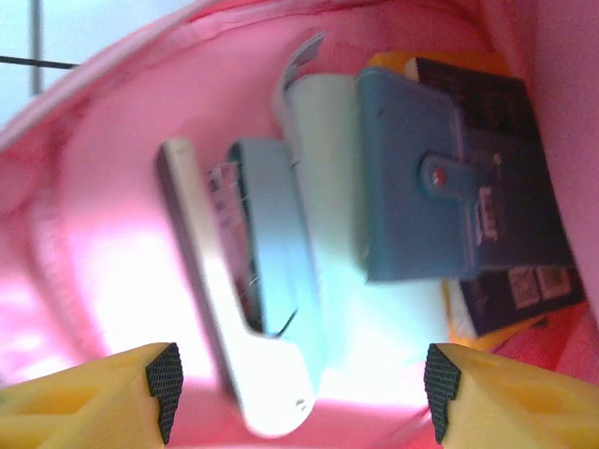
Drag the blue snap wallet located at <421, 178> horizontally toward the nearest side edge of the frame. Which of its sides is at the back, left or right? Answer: Left
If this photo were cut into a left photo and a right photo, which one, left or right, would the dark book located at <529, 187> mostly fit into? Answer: Right
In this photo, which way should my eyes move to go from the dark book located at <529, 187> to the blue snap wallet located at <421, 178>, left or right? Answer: Left
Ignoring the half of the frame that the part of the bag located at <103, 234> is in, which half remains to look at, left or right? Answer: Right
